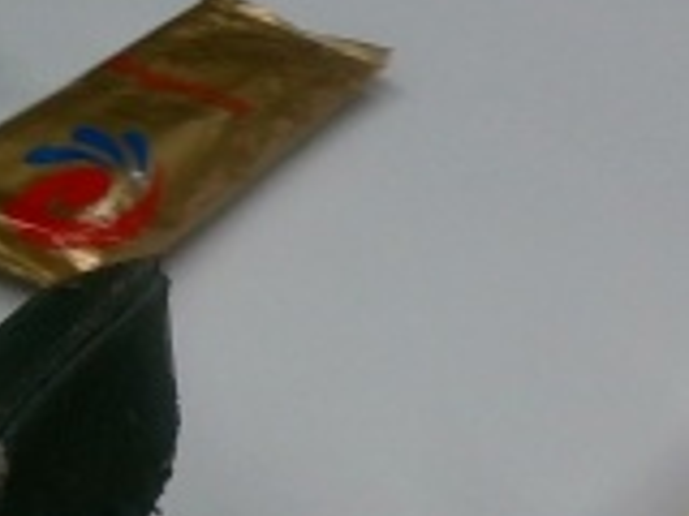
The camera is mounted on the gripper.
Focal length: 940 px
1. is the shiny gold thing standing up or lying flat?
it's lying flat on the pale surface.
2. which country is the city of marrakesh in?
morocco
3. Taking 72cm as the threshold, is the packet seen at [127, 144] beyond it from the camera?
no
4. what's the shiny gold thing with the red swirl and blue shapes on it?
it's a small foil packet.
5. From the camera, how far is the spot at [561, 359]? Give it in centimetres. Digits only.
30.6
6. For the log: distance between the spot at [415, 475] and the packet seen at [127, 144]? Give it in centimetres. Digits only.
15.1
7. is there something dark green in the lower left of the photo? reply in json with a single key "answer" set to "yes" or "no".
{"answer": "yes"}
